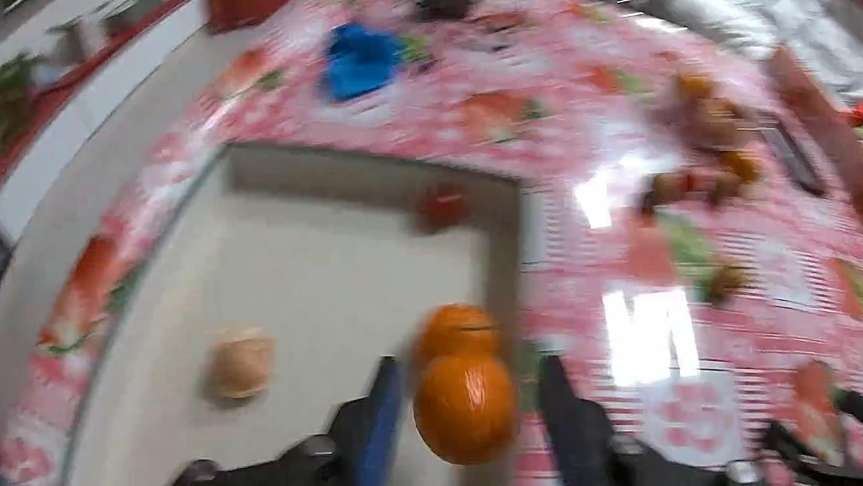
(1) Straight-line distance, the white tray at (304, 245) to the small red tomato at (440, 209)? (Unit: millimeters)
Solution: 86 mm
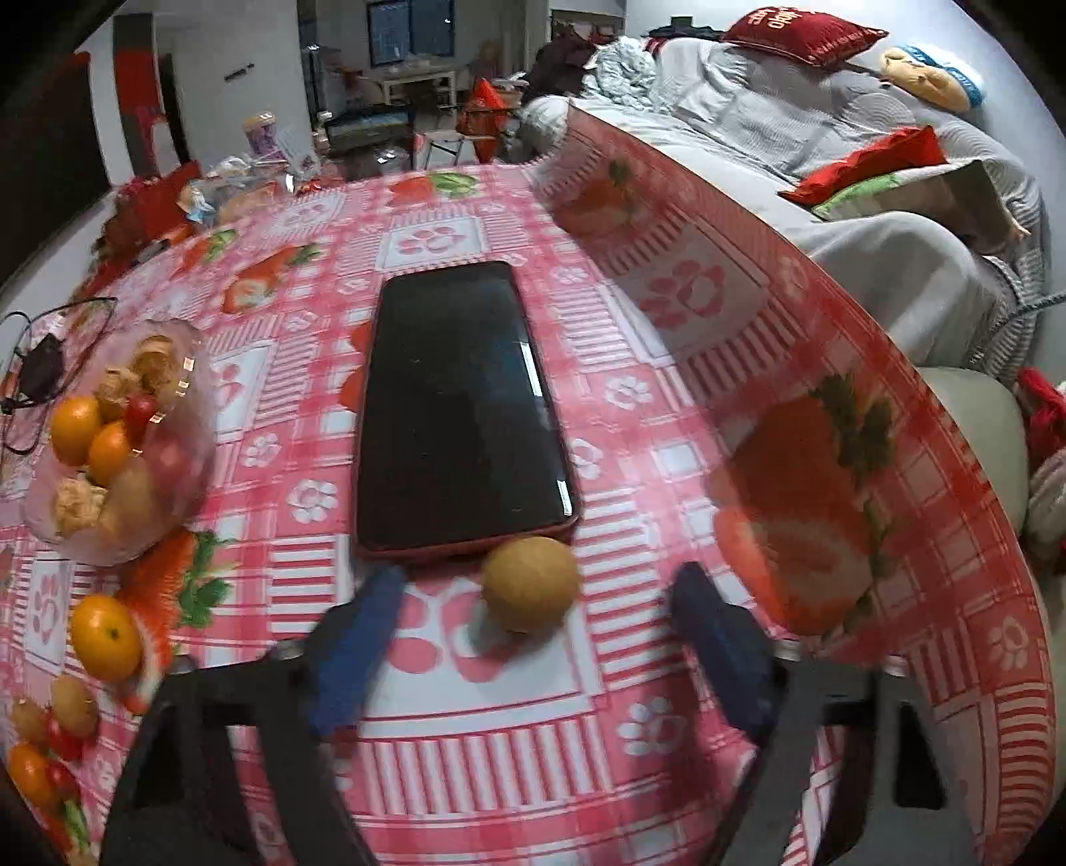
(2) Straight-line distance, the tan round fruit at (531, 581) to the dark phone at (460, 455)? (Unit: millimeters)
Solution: 55 mm
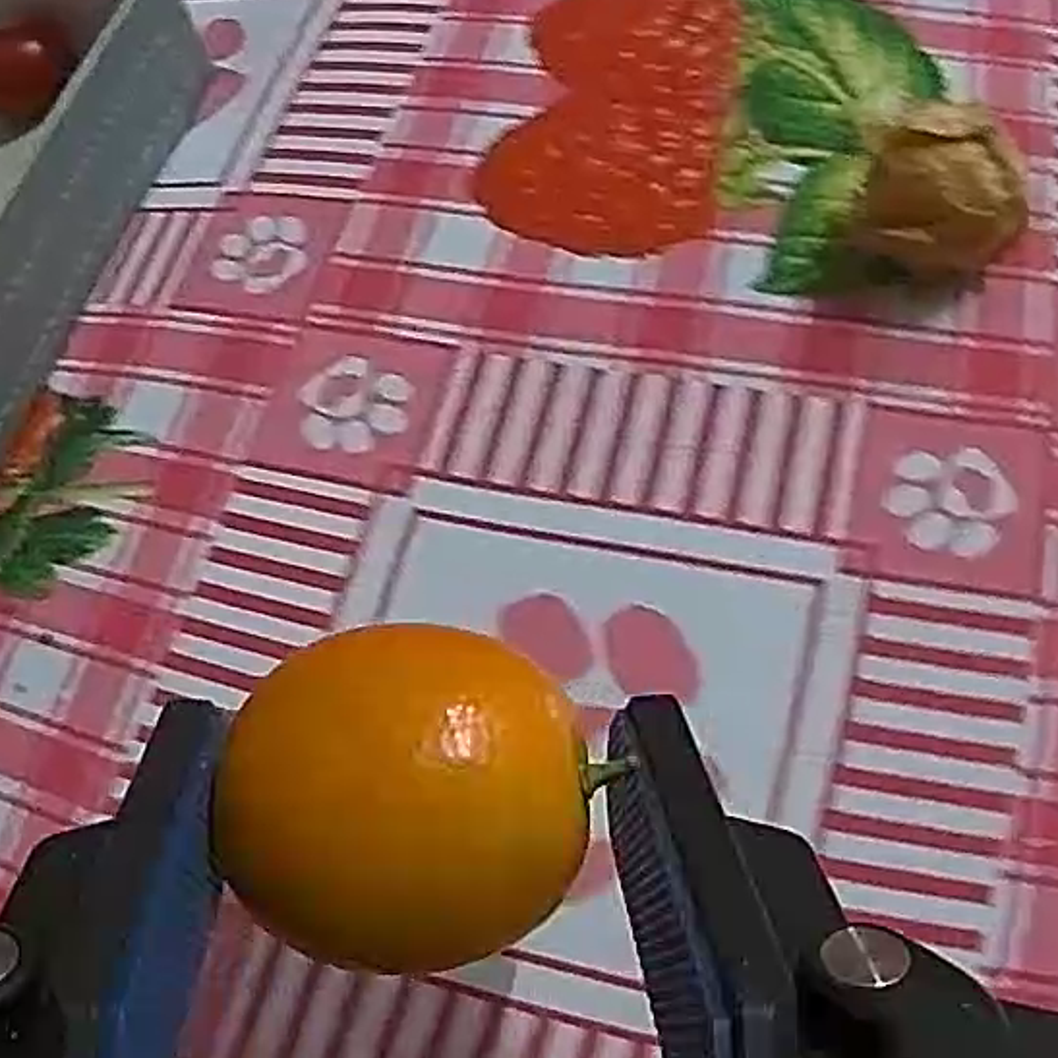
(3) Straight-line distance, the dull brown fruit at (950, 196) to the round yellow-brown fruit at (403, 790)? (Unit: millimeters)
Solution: 125 mm
